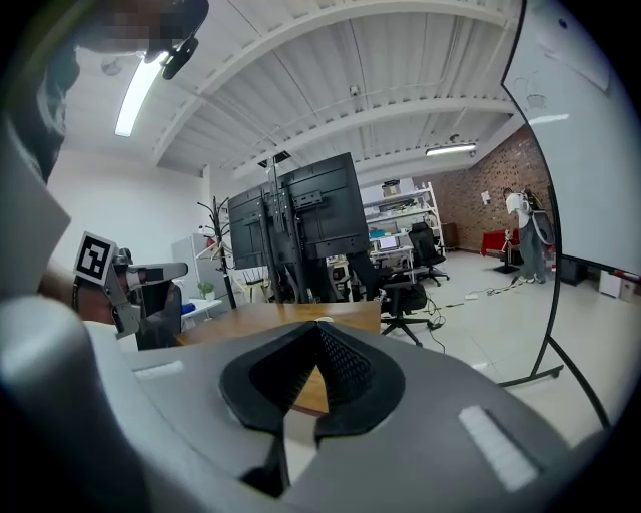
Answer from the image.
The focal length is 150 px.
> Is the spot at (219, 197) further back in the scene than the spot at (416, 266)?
no
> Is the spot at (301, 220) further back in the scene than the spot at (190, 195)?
no
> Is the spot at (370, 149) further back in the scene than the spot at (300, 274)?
yes
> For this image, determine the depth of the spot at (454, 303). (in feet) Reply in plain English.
The spot at (454, 303) appears at a camera distance of 4.7 feet.
